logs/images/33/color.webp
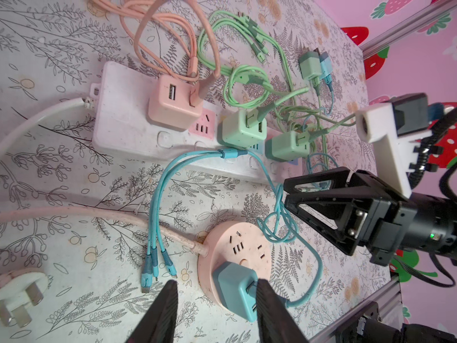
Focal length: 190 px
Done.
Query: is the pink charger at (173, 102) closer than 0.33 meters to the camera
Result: Yes
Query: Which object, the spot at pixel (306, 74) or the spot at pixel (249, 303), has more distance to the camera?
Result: The farther one is the spot at pixel (306, 74).
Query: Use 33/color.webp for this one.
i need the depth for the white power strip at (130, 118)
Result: Somewhere near 0.177 meters.
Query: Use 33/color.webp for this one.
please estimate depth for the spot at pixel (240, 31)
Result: About 0.332 meters.
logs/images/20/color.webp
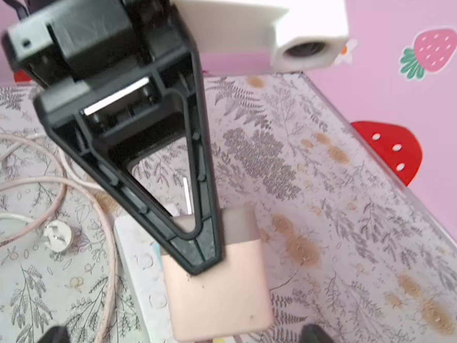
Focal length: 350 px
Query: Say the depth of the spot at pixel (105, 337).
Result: About 0.343 meters.
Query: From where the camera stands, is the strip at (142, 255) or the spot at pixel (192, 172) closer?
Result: The spot at pixel (192, 172) is the nearer one.
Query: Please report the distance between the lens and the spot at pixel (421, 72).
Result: I'd say 0.611 meters.
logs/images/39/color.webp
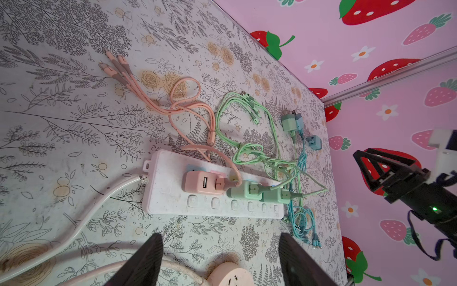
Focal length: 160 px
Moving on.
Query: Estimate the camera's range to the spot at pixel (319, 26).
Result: Estimated at 0.469 meters.
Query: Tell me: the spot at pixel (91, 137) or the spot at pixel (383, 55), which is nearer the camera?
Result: Going with the spot at pixel (91, 137).
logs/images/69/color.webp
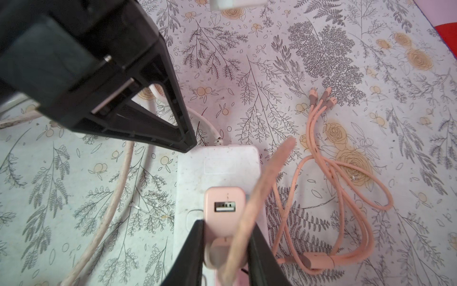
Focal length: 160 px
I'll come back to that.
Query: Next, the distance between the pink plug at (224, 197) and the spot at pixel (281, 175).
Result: roughly 0.106 meters
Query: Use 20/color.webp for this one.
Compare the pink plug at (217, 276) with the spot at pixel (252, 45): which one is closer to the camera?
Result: The pink plug at (217, 276) sits closer.
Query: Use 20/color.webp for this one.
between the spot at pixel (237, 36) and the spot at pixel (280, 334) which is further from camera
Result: The spot at pixel (280, 334).
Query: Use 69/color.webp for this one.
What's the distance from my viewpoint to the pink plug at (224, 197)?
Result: Roughly 0.095 meters from the viewpoint.
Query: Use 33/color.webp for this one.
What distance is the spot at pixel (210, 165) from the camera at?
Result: Somewhere near 0.226 meters.
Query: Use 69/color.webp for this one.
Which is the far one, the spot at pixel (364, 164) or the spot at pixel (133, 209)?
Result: I think the spot at pixel (364, 164).
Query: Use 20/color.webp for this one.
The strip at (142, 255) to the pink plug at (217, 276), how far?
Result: roughly 0.255 meters
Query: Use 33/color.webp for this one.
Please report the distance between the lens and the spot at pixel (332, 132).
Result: Close to 0.493 meters.
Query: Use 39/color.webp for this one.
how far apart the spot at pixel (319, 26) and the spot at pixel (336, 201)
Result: ~0.612 meters
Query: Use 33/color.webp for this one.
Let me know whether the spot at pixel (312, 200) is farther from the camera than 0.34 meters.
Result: No
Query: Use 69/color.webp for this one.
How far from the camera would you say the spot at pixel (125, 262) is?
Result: That's 0.145 meters.
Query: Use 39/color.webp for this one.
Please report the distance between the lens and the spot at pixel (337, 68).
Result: The camera is 0.623 meters from the spot at pixel (337, 68).
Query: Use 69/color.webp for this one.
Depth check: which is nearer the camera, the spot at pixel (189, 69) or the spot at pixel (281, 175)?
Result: The spot at pixel (281, 175) is in front.
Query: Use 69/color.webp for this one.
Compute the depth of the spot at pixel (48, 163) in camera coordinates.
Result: Depth: 0.171 meters.
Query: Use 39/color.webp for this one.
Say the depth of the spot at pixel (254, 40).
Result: It's roughly 0.506 meters from the lens.
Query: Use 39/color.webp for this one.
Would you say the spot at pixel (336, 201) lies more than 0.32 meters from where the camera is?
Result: Yes
